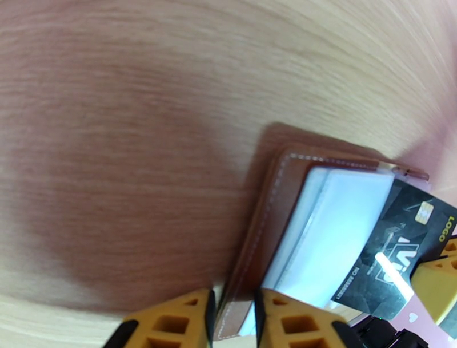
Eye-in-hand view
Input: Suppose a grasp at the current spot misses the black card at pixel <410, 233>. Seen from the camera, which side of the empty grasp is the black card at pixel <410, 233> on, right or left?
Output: right
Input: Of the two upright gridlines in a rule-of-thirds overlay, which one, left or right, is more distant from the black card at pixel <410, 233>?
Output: left
